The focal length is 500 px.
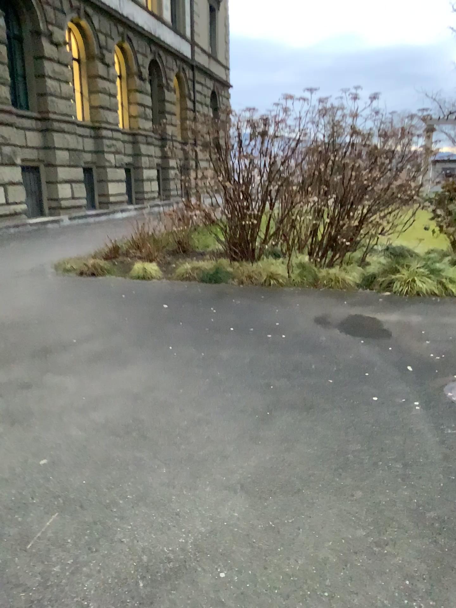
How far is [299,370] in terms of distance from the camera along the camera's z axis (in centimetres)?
410

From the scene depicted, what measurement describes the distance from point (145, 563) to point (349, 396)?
6.71 feet

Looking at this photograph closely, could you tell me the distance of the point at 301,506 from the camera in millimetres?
2400

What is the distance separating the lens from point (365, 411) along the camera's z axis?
11.2ft

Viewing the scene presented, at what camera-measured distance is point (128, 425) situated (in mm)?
3129

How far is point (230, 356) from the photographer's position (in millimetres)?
4371

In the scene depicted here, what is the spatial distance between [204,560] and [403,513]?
0.97 m

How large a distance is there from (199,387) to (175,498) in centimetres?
135

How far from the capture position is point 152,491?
97.7 inches

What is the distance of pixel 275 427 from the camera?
3.17 meters

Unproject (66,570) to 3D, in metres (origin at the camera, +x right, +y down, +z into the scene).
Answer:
(-0.63, 1.07, 1.97)

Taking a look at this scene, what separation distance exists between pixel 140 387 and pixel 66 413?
0.60m

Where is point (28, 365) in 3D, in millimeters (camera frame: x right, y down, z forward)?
(-1595, 550, 4043)

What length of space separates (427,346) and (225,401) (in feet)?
7.06

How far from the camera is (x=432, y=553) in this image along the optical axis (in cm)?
211

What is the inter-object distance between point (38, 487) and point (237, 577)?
1127 mm

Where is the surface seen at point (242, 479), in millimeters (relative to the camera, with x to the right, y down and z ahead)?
(79, 944, 2602)

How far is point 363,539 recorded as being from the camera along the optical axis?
219cm
